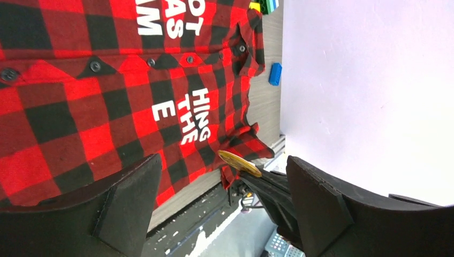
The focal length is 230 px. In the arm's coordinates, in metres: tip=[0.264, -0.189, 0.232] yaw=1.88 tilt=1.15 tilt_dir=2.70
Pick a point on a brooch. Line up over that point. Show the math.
Brooch: at (240, 164)
Spot straight below the gripper: (70, 130)
Error right in the image ≈ 0.054 m
Error up in the image ≈ -0.021 m
Image right, in the arm's axes = (cos(yaw), sin(yaw)) = (cos(1.88), sin(1.88)) = (-0.304, 0.953)
Image up, in the arm's axes = (-sin(yaw), cos(yaw)) = (-0.953, -0.304)
Move = error right × image right + error up × image up = 0.054 × (-0.304, 0.953) + (-0.021) × (-0.953, -0.304) = (0.004, 0.058) m
Target = tip + move = (0.264, -0.189) + (0.004, 0.058) = (0.268, -0.131) m
Distance to move = √(0.004² + 0.058²) = 0.058 m
Lined up before moving (within 0.02 m)? 0.058 ≥ 0.02, so no
